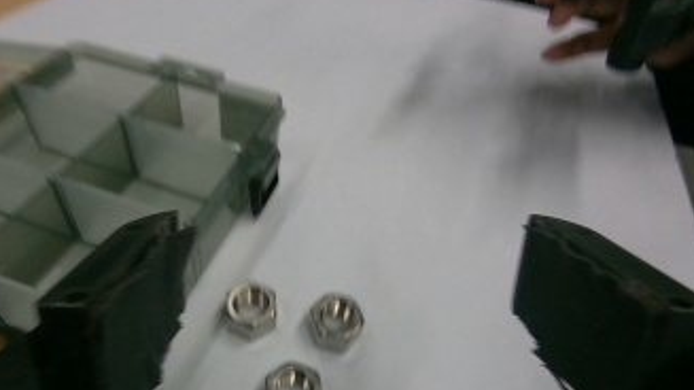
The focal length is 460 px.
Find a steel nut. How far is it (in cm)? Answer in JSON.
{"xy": [334, 316], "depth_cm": 19.9}
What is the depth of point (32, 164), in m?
0.25
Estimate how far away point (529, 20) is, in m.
0.45
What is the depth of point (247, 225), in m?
0.24
